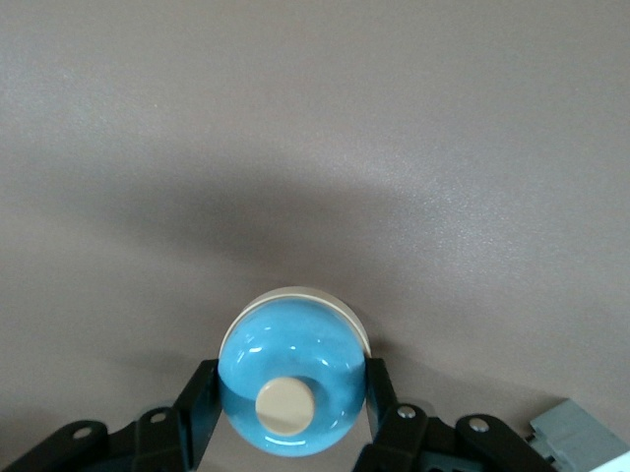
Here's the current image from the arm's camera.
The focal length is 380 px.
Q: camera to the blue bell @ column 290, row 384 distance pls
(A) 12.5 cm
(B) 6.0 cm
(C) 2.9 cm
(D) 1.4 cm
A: (A)
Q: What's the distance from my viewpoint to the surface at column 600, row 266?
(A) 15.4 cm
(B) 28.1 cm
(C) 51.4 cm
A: (A)
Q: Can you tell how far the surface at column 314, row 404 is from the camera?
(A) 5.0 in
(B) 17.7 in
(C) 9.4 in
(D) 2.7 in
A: (A)
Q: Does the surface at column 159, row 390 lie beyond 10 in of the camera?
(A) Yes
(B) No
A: (B)
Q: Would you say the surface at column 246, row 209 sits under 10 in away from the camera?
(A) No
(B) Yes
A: (B)
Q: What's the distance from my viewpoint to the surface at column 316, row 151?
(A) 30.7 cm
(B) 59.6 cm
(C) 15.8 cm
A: (C)
